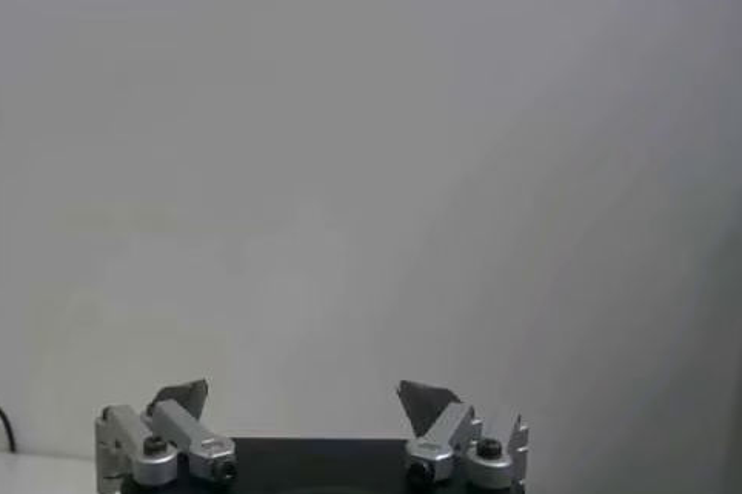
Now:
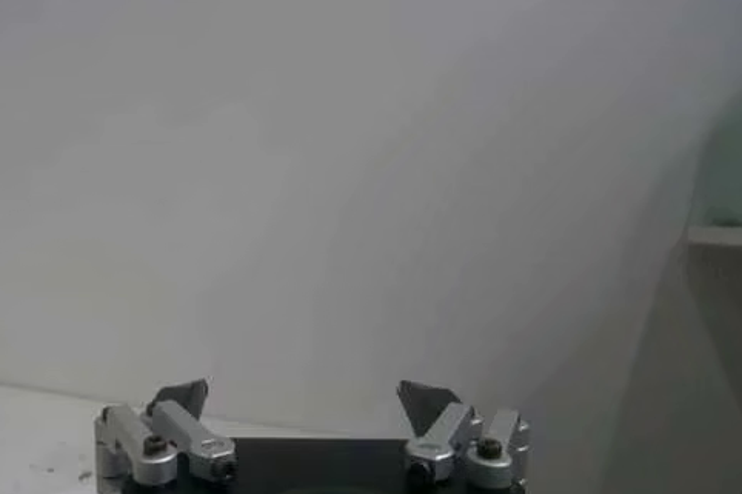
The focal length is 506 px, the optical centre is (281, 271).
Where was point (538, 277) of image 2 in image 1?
[619, 323]
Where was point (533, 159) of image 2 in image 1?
[600, 209]
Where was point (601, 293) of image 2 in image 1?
[688, 332]
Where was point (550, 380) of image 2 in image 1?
[645, 424]
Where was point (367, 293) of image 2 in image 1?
[447, 352]
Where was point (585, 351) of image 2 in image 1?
[679, 392]
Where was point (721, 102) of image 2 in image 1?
out of view
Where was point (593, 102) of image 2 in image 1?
[655, 148]
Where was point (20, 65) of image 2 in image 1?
[111, 175]
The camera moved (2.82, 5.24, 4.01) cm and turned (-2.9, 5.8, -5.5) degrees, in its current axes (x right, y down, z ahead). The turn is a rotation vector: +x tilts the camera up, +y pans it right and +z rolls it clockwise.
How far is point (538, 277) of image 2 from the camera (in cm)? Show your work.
Match in image 1: (619, 323)
Lens distortion: small
Corrected for the turn = (619, 323) rotated by (2.9, -5.8, 5.5) degrees = (543, 323)
Parallax in y = 323 - 277 = 46 px
Pixels from centre = 323 - 271 = 52 px
Depth = (focal length × move down - pixels from centre × move ahead) / parallax = (506 × 5.24 - 52 × 4.01) / 46 = (2651.44 - 208.52) / 46 = 2442.92 / 46 = 53.1 cm
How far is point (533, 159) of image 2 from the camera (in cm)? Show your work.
Match in image 1: (600, 209)
Lens distortion: small
Corrected for the turn = (600, 209) rotated by (2.9, -5.8, 5.5) degrees = (539, 214)
Parallax in y = 214 - 159 = 55 px
Pixels from centre = 214 - 271 = -57 px
Depth = (focal length × move down - pixels from centre × move ahead) / parallax = (506 × 5.24 - (-57) × 4.01) / 55 = (2651.44 - (-228.57)) / 55 = 2880.01 / 55 = 52.4 cm
